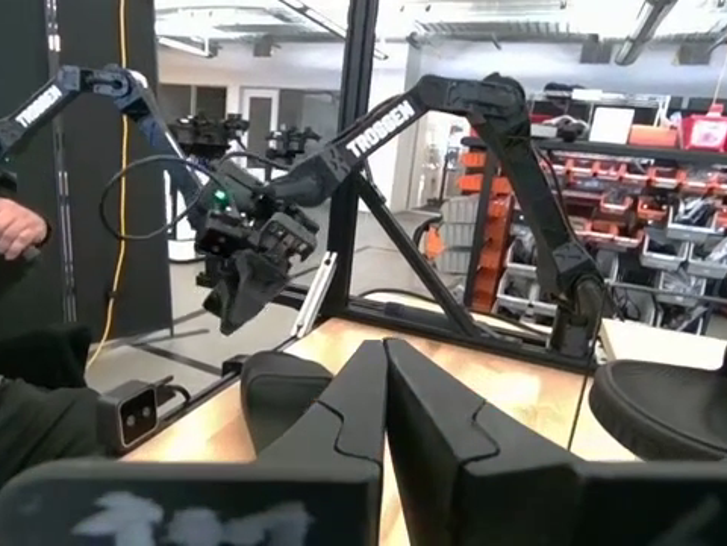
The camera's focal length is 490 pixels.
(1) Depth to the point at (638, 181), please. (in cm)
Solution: 200.6
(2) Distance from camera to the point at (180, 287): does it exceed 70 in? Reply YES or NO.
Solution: YES
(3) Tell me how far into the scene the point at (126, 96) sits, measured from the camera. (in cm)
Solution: 65.8
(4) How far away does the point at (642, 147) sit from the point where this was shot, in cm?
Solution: 198.9
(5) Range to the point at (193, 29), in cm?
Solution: 475.7
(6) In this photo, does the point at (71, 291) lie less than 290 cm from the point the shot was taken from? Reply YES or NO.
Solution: YES
